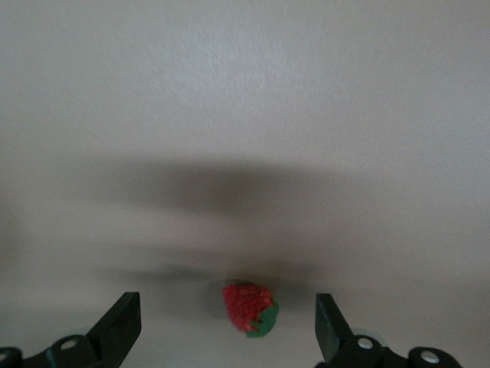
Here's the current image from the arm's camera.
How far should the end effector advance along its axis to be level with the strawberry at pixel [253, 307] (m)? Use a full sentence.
The along-axis distance from the fingertips to the strawberry at pixel [253, 307] works out to 0.018 m.

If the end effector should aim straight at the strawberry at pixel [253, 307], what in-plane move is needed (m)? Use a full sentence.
Relative to where the gripper currently aims, the strawberry at pixel [253, 307] lies 0.014 m right and 0.013 m down.

